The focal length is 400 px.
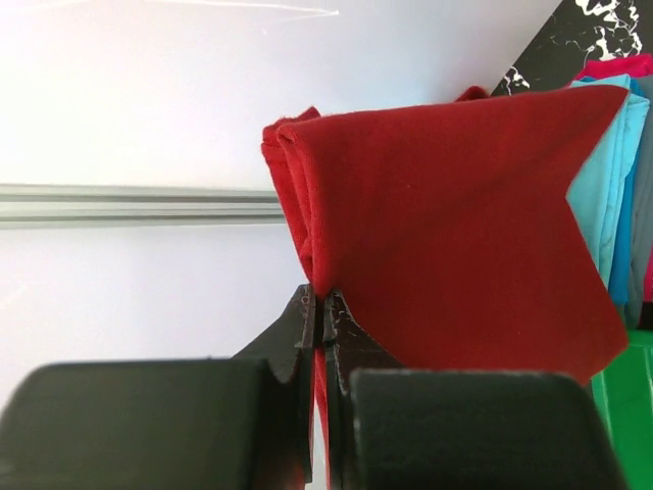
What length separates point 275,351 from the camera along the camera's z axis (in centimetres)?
8.7

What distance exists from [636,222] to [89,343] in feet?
1.525

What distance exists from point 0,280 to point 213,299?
0.181 m

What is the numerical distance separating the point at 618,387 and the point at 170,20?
45.1cm

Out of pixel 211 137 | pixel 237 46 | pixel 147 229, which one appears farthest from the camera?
pixel 147 229

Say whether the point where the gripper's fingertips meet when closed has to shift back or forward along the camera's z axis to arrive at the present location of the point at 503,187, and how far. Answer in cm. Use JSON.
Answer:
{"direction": "forward", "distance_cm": 6.9}

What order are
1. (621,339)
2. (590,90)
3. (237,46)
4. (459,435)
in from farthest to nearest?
(237,46), (621,339), (590,90), (459,435)

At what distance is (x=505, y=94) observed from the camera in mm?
458

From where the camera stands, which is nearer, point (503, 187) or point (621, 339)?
point (503, 187)

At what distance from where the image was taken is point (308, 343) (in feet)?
0.310

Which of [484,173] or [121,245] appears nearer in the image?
[484,173]

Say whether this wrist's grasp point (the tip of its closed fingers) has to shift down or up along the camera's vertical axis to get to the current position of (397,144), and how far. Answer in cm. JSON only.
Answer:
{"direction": "up", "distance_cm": 6.0}

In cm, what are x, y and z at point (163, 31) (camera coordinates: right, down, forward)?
(-12.4, -16.4, 29.6)

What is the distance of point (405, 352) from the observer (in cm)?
17.6

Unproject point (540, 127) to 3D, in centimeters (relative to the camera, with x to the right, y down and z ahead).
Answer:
(11.6, -6.7, 21.6)

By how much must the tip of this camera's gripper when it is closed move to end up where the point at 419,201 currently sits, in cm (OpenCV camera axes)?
(4.2, -4.0, 2.3)

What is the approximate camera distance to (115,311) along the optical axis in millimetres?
362

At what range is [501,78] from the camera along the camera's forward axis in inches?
18.12

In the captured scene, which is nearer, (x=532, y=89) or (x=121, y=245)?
(x=121, y=245)

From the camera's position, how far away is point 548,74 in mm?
412

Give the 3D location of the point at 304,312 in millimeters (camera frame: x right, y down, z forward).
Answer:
(-7, 18, 115)

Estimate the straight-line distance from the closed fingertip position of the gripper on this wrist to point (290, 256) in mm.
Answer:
326

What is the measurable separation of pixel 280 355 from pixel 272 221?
1.349 feet

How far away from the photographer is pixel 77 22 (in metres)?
0.274

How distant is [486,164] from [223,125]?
27.0 centimetres

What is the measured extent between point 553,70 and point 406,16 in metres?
0.172

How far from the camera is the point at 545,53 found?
1.359 ft
